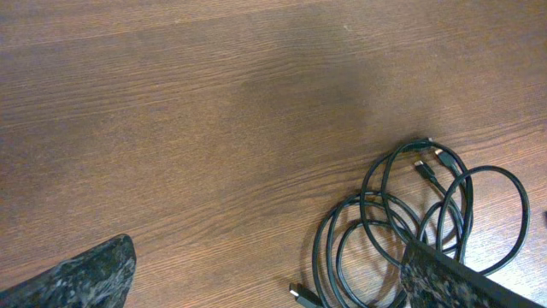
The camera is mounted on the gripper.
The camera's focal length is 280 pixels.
**Roughly how much farther back than the spot at pixel [148, 174] is the spot at pixel [417, 156]?
(1) 12.0 cm (2) 5.3 cm (3) 7.9 cm**
(2) 5.3 cm

**Report the depth value at the spot at pixel [406, 191].
(1) 70.1 cm (2) 141.6 cm (3) 286.1 cm (4) 34.7 cm**
(4) 34.7 cm

**Is it the case that the spot at pixel [290, 204] lies farther from the camera than the spot at pixel [331, 81]?
(1) Yes (2) No**
(2) No

**How far is the spot at pixel [417, 156] located from the spot at pixel [302, 210]?
(1) 4.5 cm (2) 8.8 cm (3) 33.6 cm (4) 17.2 cm**
(4) 17.2 cm

**Estimate the camera's range to the spot at pixel [298, 107].
(1) 8.4 cm (2) 35.8 cm (3) 17.4 cm**
(2) 35.8 cm

